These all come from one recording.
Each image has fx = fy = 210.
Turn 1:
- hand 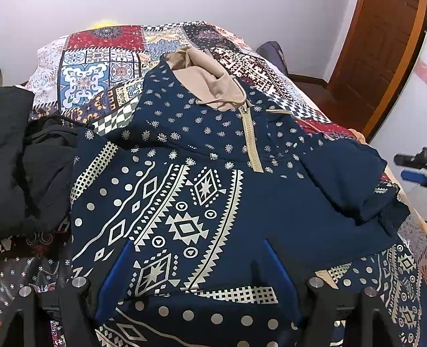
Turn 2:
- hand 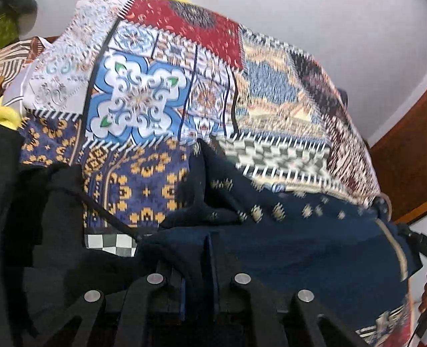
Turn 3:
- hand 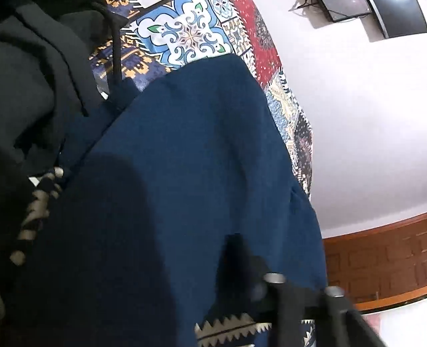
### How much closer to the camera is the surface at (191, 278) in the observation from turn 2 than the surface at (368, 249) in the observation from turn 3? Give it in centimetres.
143.7 centimeters

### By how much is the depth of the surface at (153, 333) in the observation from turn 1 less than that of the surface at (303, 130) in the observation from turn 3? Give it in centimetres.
45.6 centimeters

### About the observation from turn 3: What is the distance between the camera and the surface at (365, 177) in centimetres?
136.6 centimeters

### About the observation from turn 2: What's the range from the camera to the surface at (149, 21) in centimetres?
23.7 centimeters

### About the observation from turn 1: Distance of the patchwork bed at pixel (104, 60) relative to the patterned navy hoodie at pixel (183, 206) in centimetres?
47.1 centimeters

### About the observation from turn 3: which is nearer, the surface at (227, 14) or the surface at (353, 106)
The surface at (227, 14)

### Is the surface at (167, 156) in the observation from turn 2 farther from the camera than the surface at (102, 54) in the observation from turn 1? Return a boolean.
False

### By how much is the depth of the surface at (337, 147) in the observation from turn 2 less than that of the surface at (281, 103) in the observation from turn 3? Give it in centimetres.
18.2 centimeters

